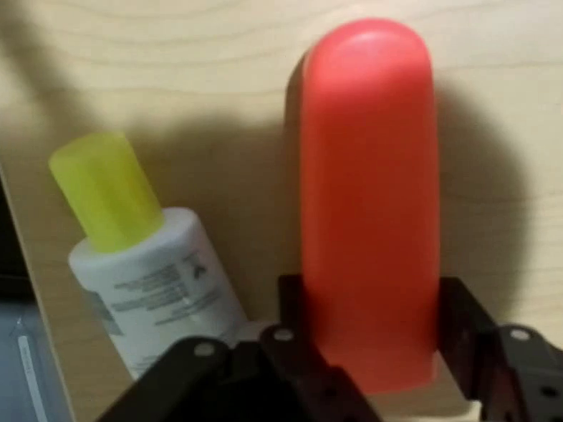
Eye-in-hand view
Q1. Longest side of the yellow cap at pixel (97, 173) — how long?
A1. 1.3 inches

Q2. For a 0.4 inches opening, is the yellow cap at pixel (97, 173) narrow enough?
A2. No

